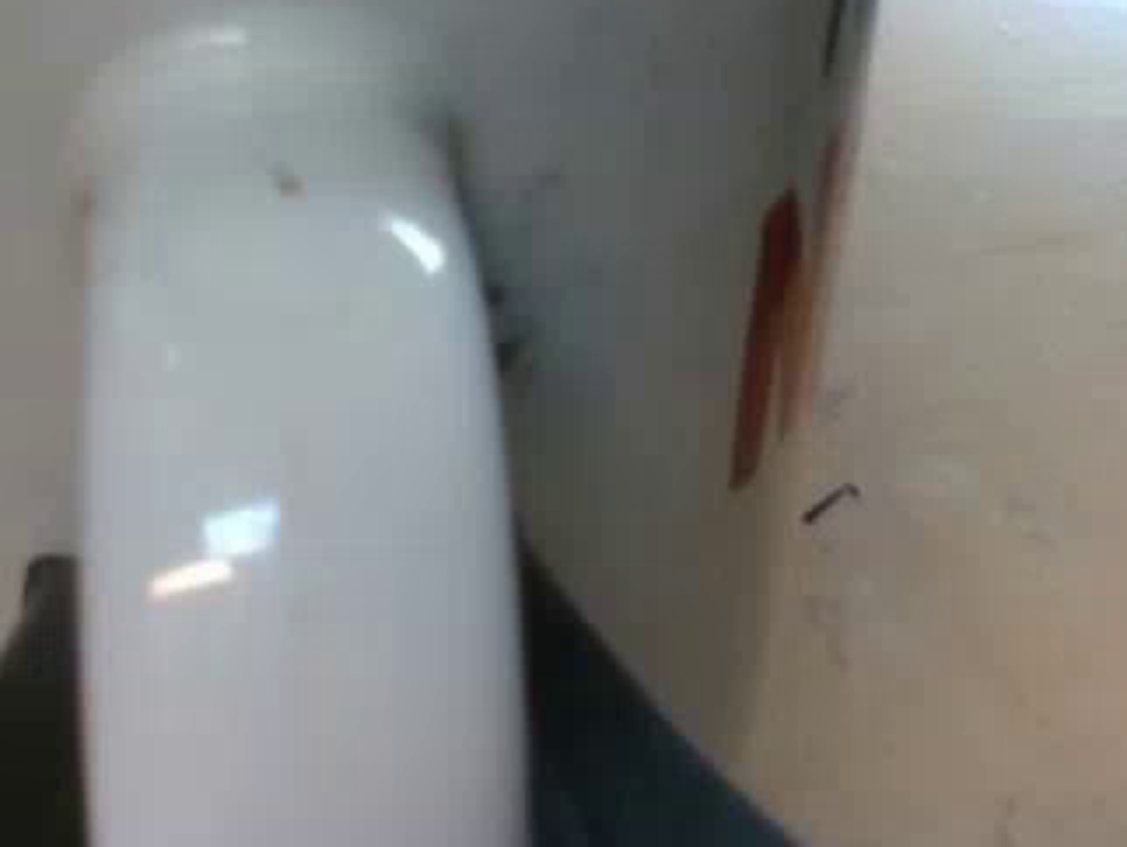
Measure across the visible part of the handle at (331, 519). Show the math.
True size ≈ 1.8 cm
Endpoints: (78, 519), (509, 519)
Apparent size = 509 - 78 = 431 px
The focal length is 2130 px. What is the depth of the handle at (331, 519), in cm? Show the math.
Distance = focal length · true size / apparent size = 2130 · 1.8 / 431 = 8.9 cm
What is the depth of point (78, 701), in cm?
8.6
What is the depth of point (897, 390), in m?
0.32
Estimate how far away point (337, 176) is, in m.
0.10
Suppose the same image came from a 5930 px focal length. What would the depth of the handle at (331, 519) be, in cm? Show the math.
Distance = focal length · true size / apparent size = 5930 · 1.8 / 431 = 24.8 cm
